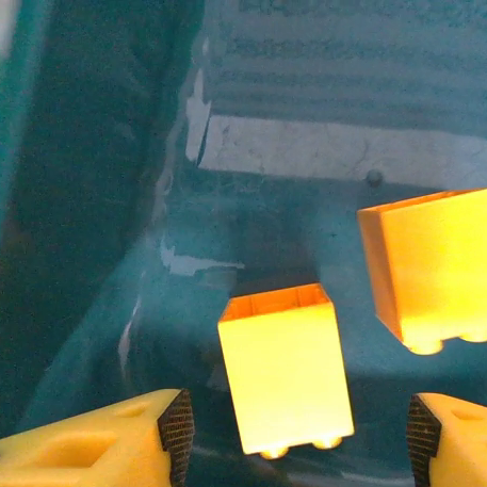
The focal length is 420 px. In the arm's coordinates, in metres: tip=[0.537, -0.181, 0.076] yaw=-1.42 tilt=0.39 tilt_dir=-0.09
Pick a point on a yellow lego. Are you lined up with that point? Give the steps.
Yellow lego: pixel (278, 335)
Spot straight below the gripper: (292, 379)
Offset right in the image ≈ -0.004 m
Offset up in the image ≈ 0.013 m
Image right, in the arm's axes = (cos(yaw), sin(yaw)) = (cos(-1.42), sin(-1.42)) = (0.150, -0.989)
Image up, in the arm's axes = (-sin(yaw), cos(yaw)) = (0.989, 0.150)
Move = offset right × image right + offset up × image up = -0.004 × (0.150, -0.989) + 0.013 × (0.989, 0.150) = (0.012, 0.006) m
New position = tip + move = (0.537, -0.181) + (0.012, 0.006) = (0.549, -0.175) m
Length of the move = √(0.012² + 0.006²) = 0.013 m
Lined up (within 0.02 m)? 0.013 < 0.02, so yes
